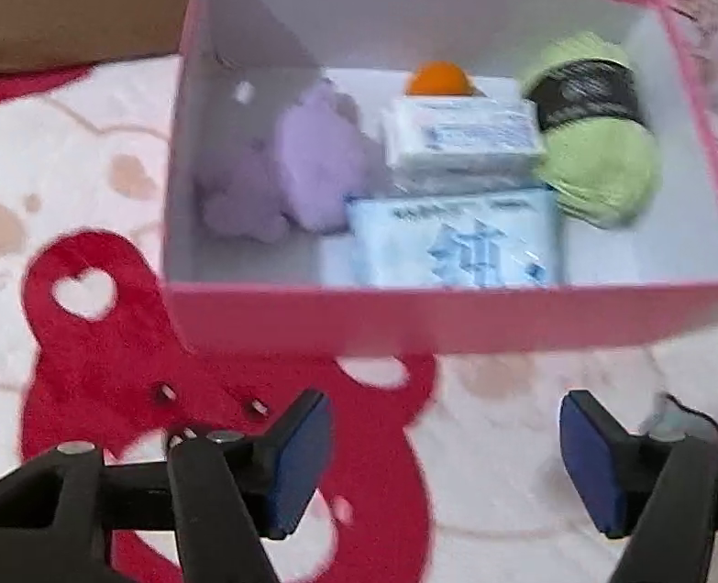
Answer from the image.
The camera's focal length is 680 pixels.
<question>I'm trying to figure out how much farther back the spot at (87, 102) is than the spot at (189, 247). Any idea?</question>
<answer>~7.1 cm.</answer>
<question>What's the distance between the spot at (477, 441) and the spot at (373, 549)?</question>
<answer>~8.4 cm.</answer>
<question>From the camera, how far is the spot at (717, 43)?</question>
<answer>~40.4 cm.</answer>
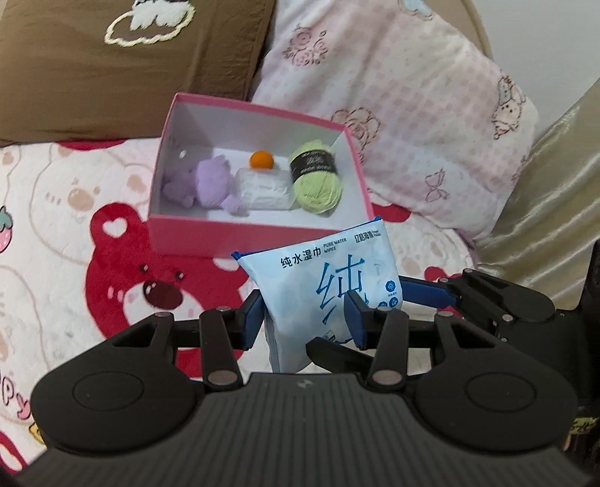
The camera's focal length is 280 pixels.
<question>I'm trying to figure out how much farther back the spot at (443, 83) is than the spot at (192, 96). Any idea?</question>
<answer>~6.2 cm.</answer>
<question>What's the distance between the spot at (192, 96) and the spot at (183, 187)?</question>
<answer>~13.3 cm.</answer>
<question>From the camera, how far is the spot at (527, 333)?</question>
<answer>~11.9 cm.</answer>
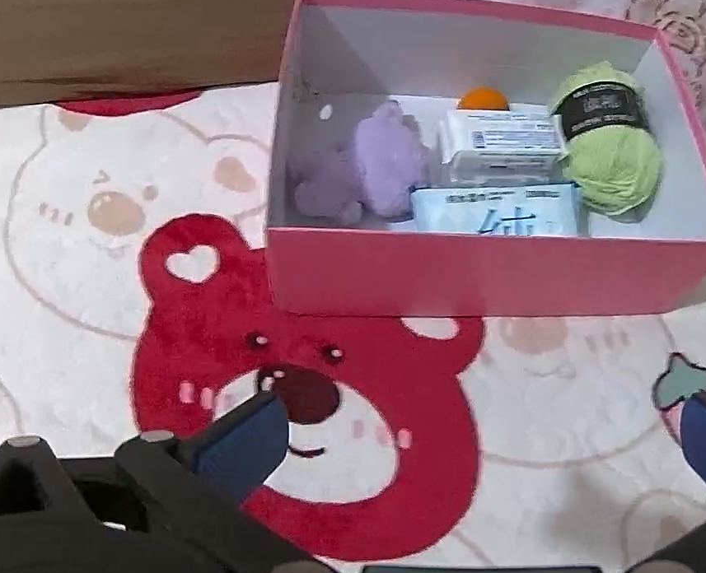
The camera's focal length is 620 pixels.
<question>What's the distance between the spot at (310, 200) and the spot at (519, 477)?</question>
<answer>~22.8 cm.</answer>
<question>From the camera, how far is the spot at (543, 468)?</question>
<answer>~36.3 cm.</answer>
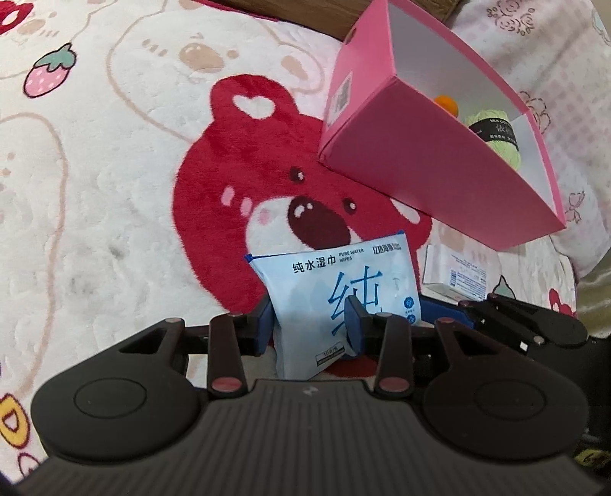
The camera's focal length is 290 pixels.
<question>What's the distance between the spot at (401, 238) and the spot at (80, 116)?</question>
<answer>~26.3 cm.</answer>
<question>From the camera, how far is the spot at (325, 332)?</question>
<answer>~14.6 cm.</answer>
